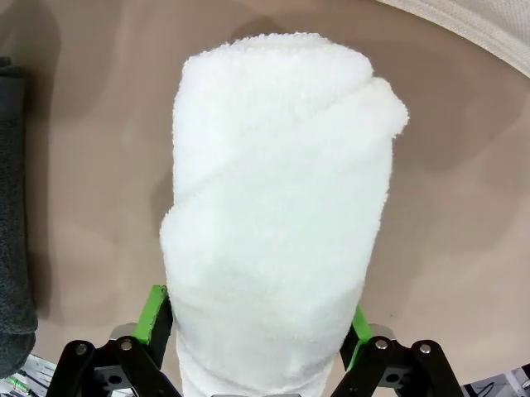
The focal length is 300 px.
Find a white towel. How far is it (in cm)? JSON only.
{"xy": [273, 215], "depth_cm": 7.8}
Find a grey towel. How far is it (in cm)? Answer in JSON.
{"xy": [12, 208], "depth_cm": 13.0}
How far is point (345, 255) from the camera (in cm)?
8.6
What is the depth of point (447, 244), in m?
0.175
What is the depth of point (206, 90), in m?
0.074
